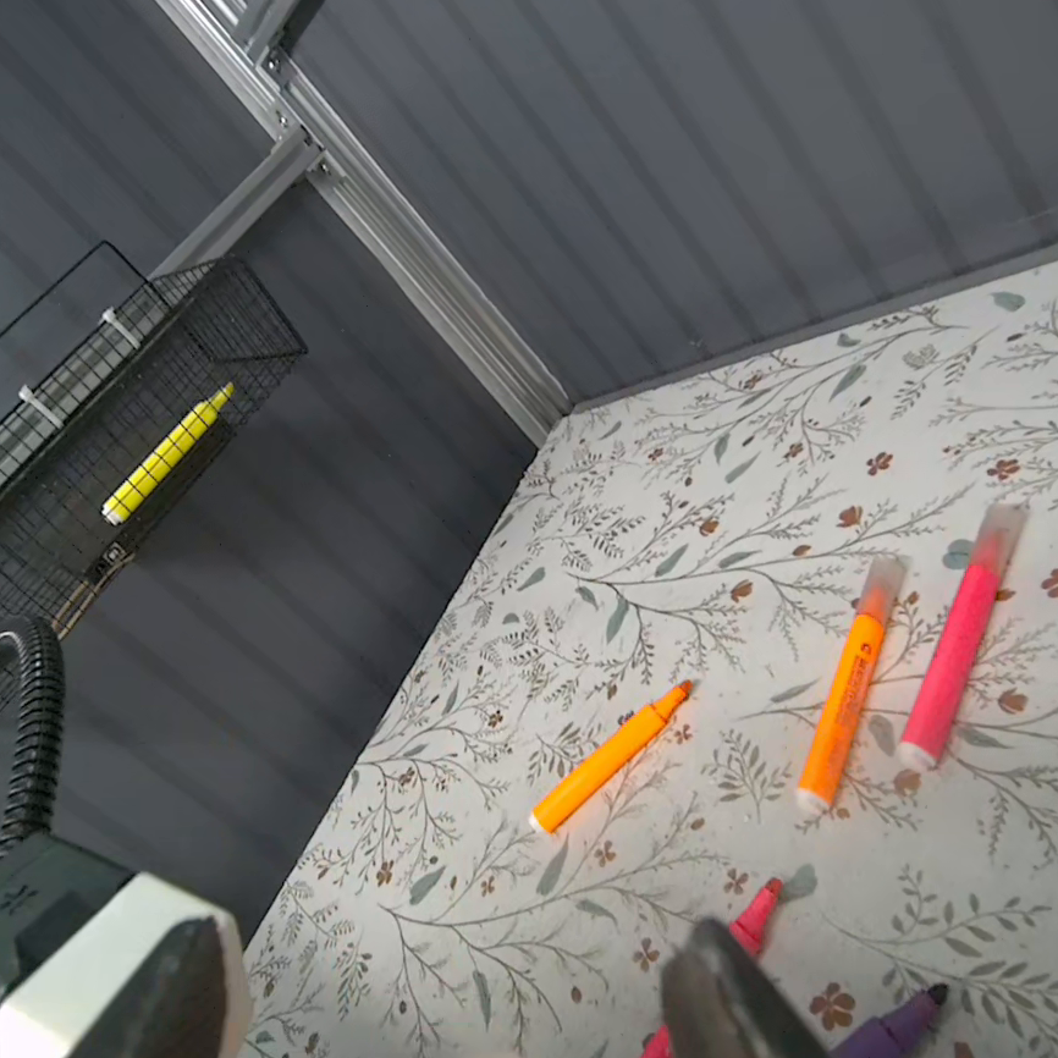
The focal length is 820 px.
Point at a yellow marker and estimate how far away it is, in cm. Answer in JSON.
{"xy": [166, 455], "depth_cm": 55.5}
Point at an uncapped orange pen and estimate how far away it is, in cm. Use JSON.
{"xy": [610, 756], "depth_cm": 47.9}
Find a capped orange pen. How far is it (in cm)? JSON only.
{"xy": [842, 714], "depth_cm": 38.6}
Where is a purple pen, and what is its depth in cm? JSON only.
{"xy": [879, 1047], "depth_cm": 28.8}
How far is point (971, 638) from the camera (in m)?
0.369
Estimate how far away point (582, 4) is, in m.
0.598
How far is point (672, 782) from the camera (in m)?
0.449
